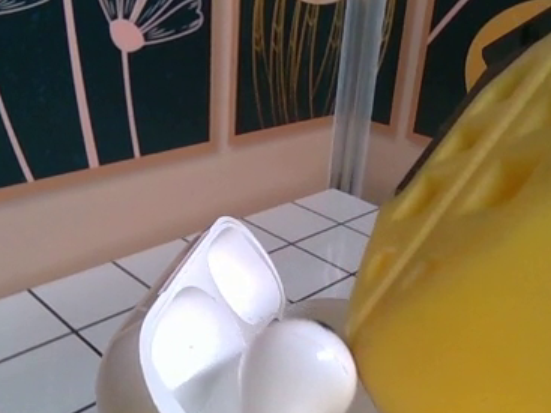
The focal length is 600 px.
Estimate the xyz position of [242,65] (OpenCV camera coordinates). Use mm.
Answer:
(-41, -177, 769)

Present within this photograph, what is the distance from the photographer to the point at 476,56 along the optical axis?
800 millimetres

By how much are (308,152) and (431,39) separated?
238 millimetres

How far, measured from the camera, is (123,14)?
0.629m

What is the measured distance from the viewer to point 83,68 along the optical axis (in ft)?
2.017

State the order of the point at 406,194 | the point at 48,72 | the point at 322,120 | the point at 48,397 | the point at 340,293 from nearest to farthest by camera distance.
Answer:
the point at 406,194
the point at 48,397
the point at 48,72
the point at 340,293
the point at 322,120

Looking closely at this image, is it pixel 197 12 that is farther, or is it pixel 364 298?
pixel 197 12

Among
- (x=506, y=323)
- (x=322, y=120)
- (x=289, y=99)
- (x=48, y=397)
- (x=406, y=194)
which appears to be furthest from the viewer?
(x=322, y=120)

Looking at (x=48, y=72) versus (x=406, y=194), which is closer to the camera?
(x=406, y=194)

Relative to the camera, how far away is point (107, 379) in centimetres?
6.9

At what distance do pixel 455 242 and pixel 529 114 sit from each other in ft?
0.079

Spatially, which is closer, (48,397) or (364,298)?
(364,298)

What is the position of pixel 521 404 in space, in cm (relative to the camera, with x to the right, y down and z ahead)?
(2.8, 2.3, 6.5)

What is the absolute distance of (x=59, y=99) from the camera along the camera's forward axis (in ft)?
1.987

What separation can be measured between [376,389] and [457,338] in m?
0.013

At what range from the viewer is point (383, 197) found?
0.960m

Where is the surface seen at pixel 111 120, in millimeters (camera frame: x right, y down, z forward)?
(-176, -91, 657)

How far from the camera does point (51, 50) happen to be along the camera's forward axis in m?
0.587

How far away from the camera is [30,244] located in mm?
629

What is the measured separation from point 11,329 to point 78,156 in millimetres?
190

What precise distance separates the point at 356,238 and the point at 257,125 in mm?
204

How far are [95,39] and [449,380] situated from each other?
612mm

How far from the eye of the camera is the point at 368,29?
0.886 m
